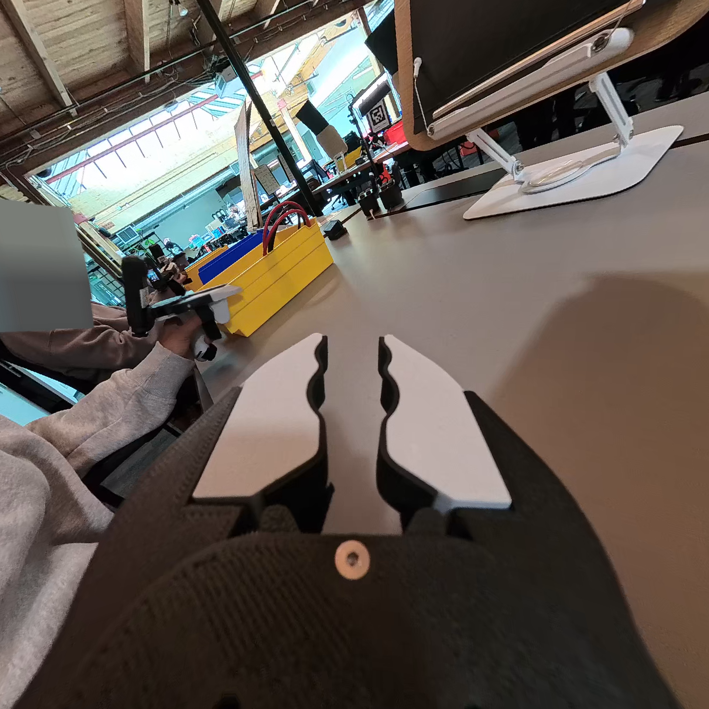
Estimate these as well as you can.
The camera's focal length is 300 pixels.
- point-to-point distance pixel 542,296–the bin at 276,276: 473mm
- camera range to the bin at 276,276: 595mm
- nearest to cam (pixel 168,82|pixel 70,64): Pixel 70,64
